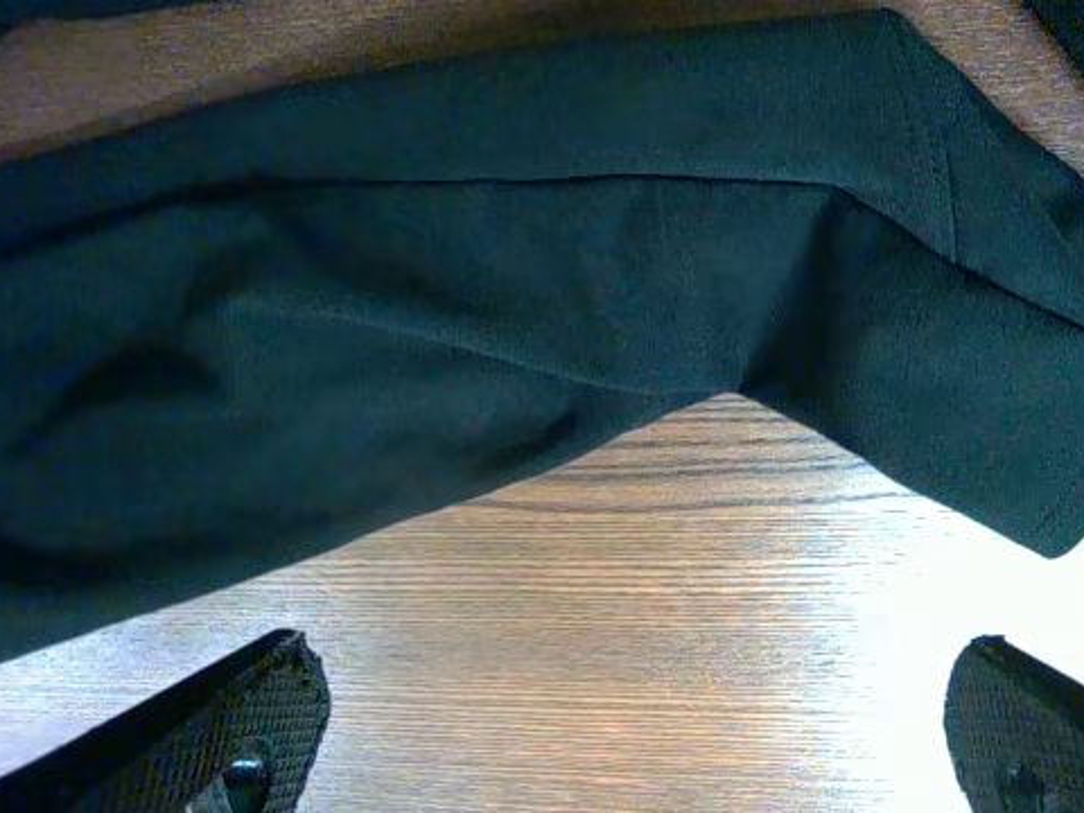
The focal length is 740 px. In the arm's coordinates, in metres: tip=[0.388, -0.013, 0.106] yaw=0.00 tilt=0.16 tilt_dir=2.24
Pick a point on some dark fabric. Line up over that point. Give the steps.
Dark fabric: at (303, 308)
Where the gripper would land: (676, 412)
Gap right in the picture ≈ -0.099 m
Gap up in the picture ≈ 0.028 m
Picture right, in the arm's axes = (cos(yaw), sin(yaw)) = (cos(0.00), sin(0.00)) = (1.000, 0.000)
Picture up, in the arm's axes = (-sin(yaw), cos(yaw)) = (0.000, 1.000)
Move = gap right × picture right + gap up × picture up = -0.099 × (1.000, 0.000) + 0.028 × (0.000, 1.000) = (-0.099, 0.028) m
Target = tip + move = (0.388, -0.013) + (-0.099, 0.028) = (0.289, 0.015) m
Length of the move = √((-0.099)² + 0.028²) = 0.103 m
Lined up to begin with (within 0.02 m)? 0.103 ≥ 0.02, so no
